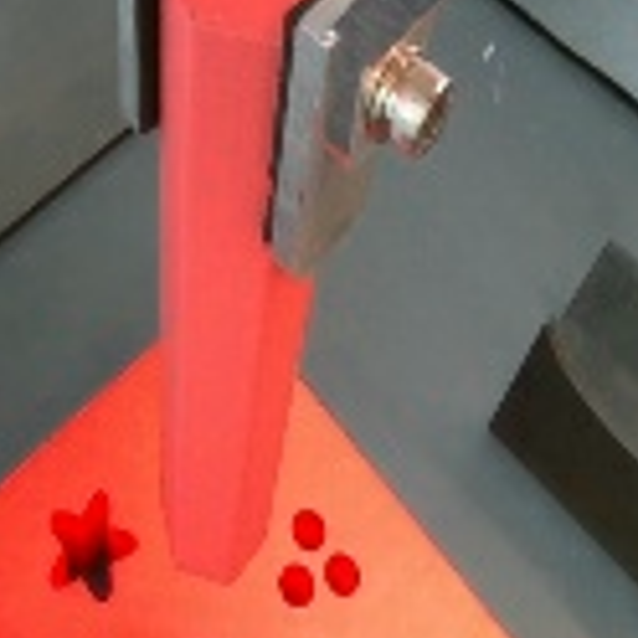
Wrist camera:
1. Find the depth of the spot at pixel x=59, y=625. Report lengths in millimeters.
Roughly 315 mm
2. Straight-line distance, the spot at pixel x=59, y=625 to the spot at pixel x=198, y=84? Report lengths in millimeters.
Roughly 238 mm
3. The spot at pixel x=506, y=542 and the spot at pixel x=100, y=419: distance? Report lengths in millimeters.
Roughly 211 mm
4. Hey, which is nearer the camera, the spot at pixel x=208, y=342 or the spot at pixel x=100, y=419?
The spot at pixel x=208, y=342
5. Can you tell how far the spot at pixel x=198, y=84 is from the camera? Report lengths in millimeters.
Roughly 129 mm
6. Which one is more distant from the lens: the spot at pixel x=275, y=259 or the spot at pixel x=403, y=208?
The spot at pixel x=403, y=208
7. Tell me the distance between the camera and the spot at pixel x=506, y=542. Report lengths in millimeters.
Roughly 427 mm
